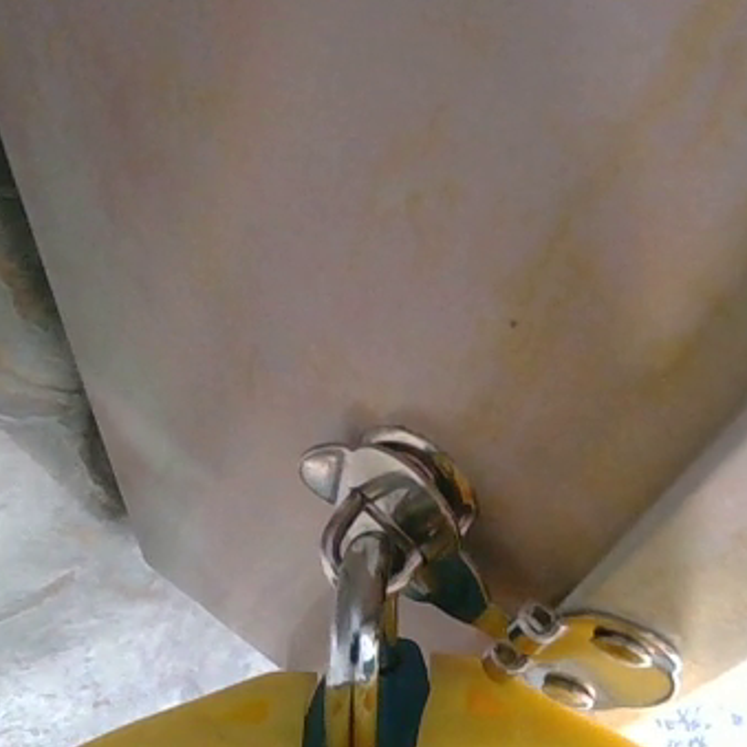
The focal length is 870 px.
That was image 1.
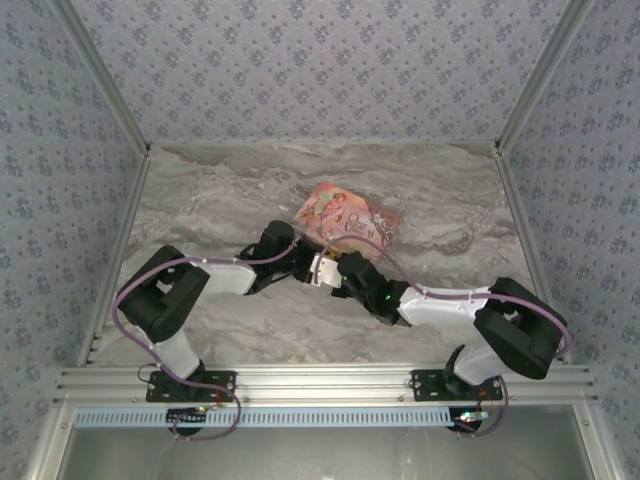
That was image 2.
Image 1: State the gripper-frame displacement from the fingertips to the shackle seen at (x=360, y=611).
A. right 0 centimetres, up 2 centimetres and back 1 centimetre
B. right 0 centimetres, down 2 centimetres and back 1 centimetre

A. right 0 centimetres, up 2 centimetres and back 1 centimetre

